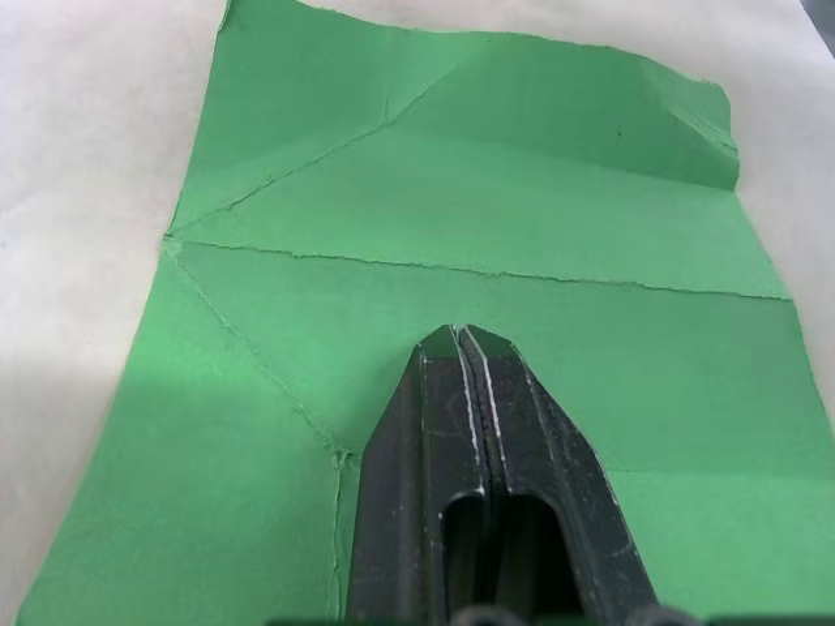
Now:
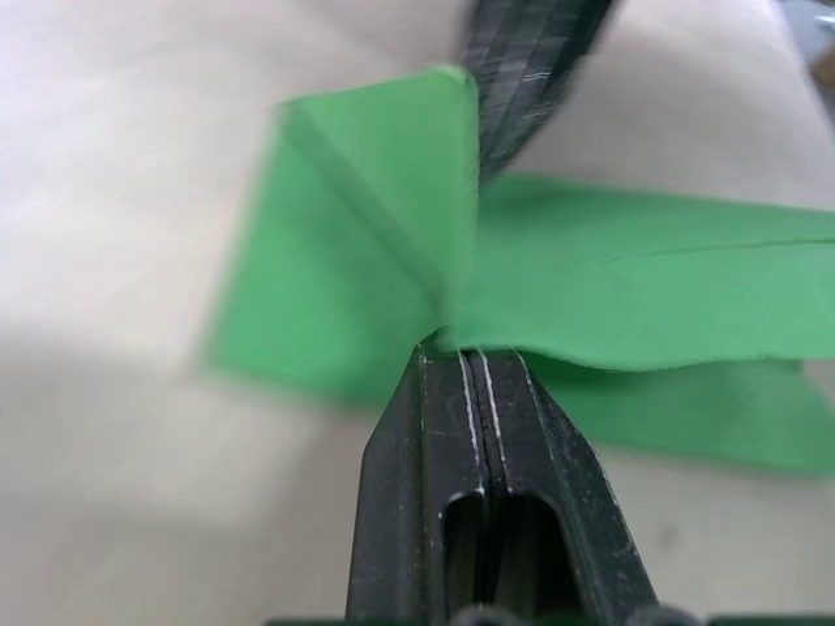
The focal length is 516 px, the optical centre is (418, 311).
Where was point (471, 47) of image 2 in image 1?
moved
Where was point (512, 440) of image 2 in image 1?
on the gripper
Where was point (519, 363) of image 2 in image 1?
on the gripper
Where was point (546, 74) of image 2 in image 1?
moved
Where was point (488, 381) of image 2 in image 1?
on the gripper
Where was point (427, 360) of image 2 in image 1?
on the gripper
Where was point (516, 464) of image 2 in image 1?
on the gripper
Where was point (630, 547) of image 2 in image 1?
on the gripper
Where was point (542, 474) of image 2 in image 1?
on the gripper
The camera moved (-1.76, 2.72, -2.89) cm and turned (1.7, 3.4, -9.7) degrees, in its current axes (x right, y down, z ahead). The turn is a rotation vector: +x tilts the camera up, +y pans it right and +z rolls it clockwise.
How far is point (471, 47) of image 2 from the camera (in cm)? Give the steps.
Match in image 1: it moved, so can't triangulate
Depth ~ 11.3 cm
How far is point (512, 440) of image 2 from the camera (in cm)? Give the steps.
Match in image 1: it moves with the camera, so can't triangulate
Depth ~ 6.4 cm
